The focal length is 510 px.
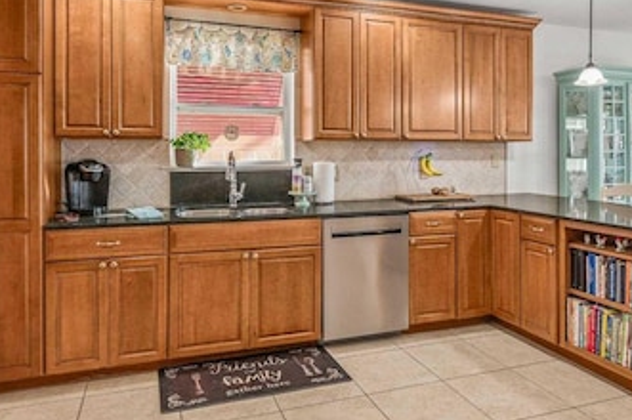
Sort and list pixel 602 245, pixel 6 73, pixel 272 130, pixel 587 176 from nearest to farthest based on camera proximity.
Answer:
pixel 6 73
pixel 602 245
pixel 272 130
pixel 587 176

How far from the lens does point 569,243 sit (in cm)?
340

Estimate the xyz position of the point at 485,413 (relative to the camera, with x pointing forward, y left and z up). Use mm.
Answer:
(2805, -877, -1023)

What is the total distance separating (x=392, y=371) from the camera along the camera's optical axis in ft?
10.8

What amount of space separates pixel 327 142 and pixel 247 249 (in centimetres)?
125

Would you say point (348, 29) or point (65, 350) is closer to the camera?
point (65, 350)

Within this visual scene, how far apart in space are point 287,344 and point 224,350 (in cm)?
42

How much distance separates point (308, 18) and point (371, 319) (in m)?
2.25

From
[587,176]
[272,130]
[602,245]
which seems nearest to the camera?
[602,245]

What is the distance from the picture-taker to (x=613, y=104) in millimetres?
4797

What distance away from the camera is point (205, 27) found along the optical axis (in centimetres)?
369

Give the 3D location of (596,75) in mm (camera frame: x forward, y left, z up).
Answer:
(3676, -2073, 1007)

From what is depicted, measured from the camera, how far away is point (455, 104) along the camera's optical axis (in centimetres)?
415

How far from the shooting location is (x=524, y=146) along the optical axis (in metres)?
4.80

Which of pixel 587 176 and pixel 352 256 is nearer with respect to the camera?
pixel 352 256

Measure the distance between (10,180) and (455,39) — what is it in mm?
3329

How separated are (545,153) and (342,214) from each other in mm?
2523

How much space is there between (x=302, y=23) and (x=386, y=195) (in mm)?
1590

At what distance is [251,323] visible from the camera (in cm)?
341

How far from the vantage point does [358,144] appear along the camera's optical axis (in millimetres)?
4219

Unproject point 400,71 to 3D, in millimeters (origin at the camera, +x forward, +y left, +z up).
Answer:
(3932, -665, 1108)

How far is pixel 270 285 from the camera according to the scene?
11.2 feet

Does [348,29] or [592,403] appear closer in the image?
[592,403]
